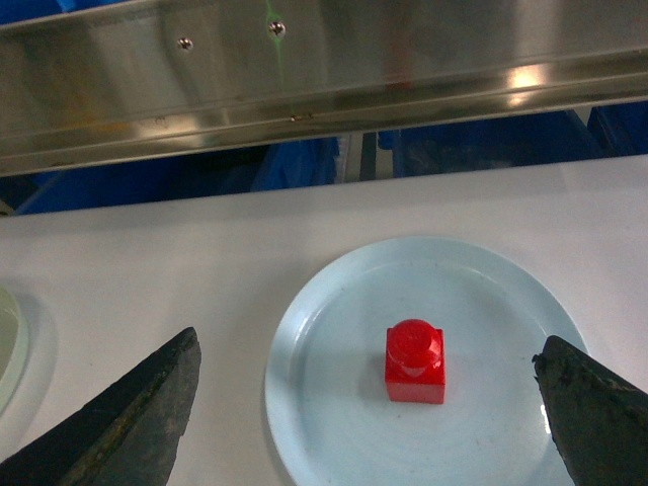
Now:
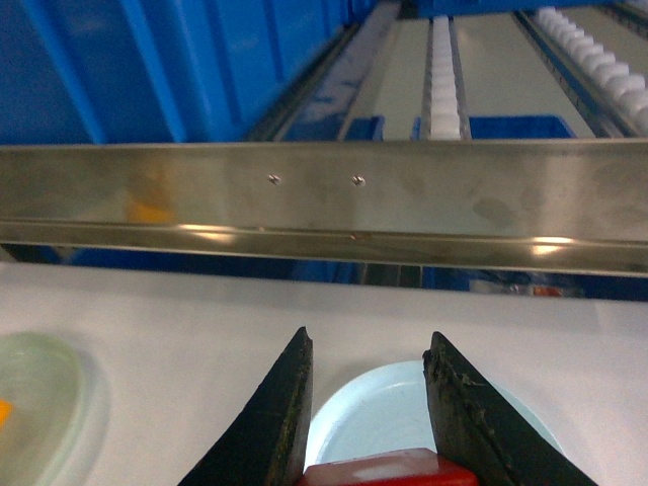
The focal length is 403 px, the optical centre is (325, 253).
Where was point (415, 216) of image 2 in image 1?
[349, 66]
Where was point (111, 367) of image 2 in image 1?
[58, 303]
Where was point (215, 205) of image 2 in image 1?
[129, 91]
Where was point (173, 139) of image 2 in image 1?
[61, 8]
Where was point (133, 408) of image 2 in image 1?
[84, 338]
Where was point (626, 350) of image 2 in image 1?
[595, 204]
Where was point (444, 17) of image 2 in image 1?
out of view
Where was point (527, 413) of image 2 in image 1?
[496, 273]
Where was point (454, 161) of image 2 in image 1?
out of view
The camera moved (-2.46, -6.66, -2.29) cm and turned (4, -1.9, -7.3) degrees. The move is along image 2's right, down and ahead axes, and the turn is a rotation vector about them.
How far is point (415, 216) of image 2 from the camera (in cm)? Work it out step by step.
Match in image 1: (349, 66)
Lens distortion: small
Without the rotation = (349, 66) rotated by (-4, 1.9, 7.3) degrees = (383, 104)
Disparity in y = 104 − 216 = -112 px
Pixels from centre = 104 − 253 = -149 px
Depth = (focal length × move down − pixels from centre × move ahead) / disparity = (403 × (-6.66) − (-149) × (-2.29)) / (-112) = (-2683.98 − 341.21) / (-112) = -3025.19 / (-112) = 27.0 cm
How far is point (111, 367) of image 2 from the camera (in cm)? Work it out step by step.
Match in image 1: (58, 303)
Lens distortion: small
Without the rotation = (58, 303) rotated by (-4, 1.9, 7.3) degrees = (69, 297)
Disparity in y = 297 − 367 = -70 px
Pixels from centre = 297 − 253 = 44 px
Depth = (focal length × move down − pixels from centre × move ahead) / disparity = (403 × (-6.66) − 44 × (-2.29)) / (-70) = (-2683.98 − (-100.76)) / (-70) = -2583.22 / (-70) = 36.9 cm
